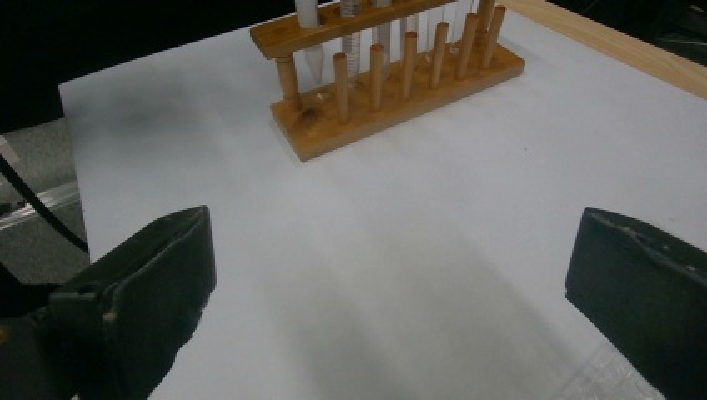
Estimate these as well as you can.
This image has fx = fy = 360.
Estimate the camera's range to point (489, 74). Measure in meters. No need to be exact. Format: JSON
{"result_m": 0.34}
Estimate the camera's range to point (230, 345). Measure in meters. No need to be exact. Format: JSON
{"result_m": 0.21}
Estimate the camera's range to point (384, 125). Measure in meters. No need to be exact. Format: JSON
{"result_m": 0.31}
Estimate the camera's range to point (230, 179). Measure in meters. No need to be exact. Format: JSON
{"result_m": 0.29}
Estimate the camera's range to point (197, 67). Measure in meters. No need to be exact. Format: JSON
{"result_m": 0.39}
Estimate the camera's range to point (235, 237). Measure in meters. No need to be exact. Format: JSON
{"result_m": 0.25}
